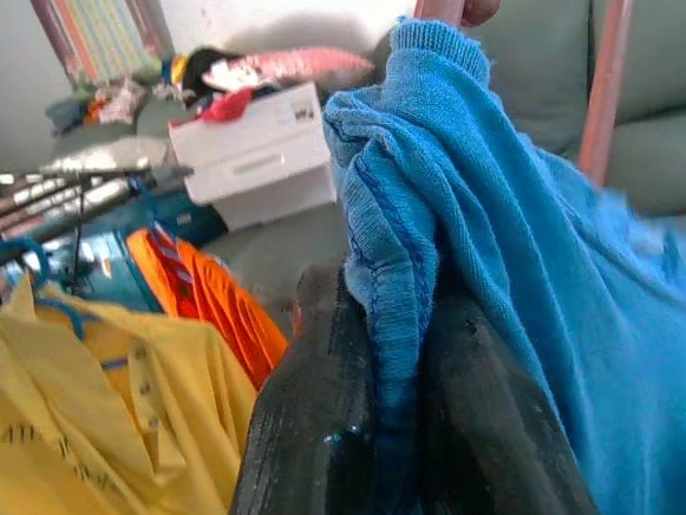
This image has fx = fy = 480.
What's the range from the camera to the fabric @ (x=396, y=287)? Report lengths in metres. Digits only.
0.068
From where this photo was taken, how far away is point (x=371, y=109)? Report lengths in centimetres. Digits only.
8.5
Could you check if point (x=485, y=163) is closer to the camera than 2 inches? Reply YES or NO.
NO.
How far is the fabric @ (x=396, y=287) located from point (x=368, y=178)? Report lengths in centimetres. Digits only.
1.8
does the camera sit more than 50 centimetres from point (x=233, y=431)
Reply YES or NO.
YES.
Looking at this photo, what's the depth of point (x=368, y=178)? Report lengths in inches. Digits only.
2.9
